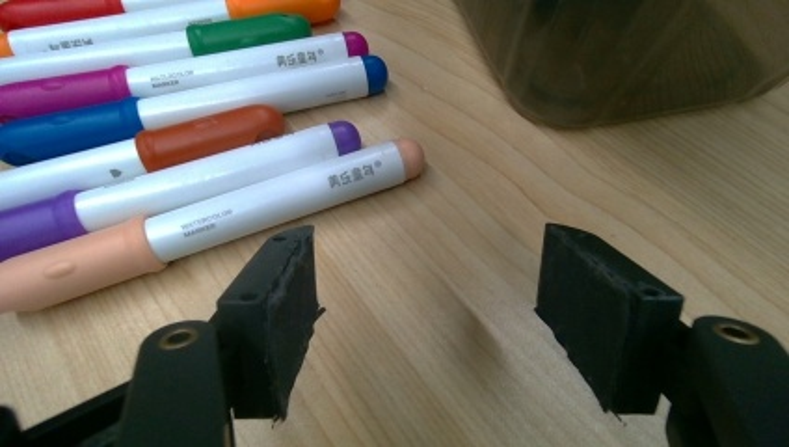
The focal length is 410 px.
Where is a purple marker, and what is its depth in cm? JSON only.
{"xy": [56, 218], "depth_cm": 11.8}
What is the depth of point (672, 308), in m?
0.063
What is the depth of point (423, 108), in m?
0.163
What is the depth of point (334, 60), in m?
0.155
